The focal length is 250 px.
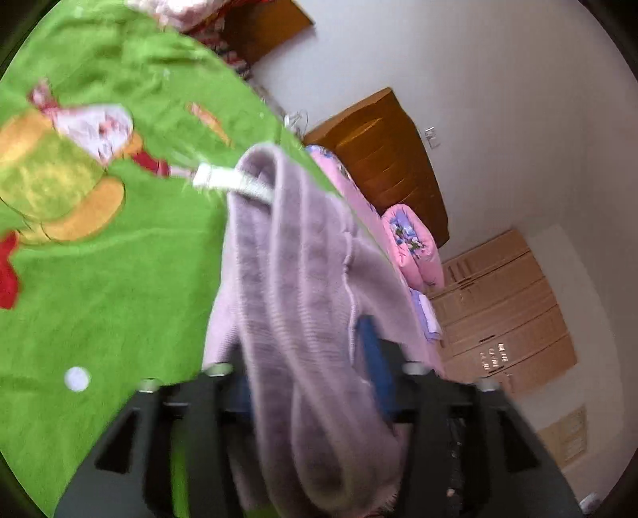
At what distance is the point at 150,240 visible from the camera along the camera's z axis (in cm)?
10.6

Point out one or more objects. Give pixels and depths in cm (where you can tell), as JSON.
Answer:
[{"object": "white waistband tag", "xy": [235, 181]}, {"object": "green bedspread", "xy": [119, 287], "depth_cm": 8.2}, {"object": "lilac knit pants", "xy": [303, 302], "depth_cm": 9.6}, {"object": "wardrobe", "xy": [502, 310], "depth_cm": 236.5}]

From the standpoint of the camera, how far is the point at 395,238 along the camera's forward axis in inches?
68.40

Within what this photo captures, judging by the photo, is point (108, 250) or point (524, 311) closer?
point (108, 250)

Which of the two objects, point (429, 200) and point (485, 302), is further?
point (485, 302)

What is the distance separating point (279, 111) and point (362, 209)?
771 millimetres

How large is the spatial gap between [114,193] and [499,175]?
9.223 ft

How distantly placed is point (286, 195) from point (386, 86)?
170.7 cm

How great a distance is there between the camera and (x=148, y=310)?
0.091 meters

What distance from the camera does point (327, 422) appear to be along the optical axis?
7.0 cm

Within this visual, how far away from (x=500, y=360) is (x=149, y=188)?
3.240m

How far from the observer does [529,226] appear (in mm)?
2407

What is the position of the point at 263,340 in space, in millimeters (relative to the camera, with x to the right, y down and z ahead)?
(-19, 28, 84)

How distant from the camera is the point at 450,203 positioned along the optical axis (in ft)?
7.310

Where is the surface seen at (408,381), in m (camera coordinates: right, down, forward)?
(0.030, 0.040, 0.072)

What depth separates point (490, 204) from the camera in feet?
7.405

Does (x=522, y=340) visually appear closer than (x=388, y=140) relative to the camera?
No

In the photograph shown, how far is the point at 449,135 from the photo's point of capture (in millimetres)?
1602
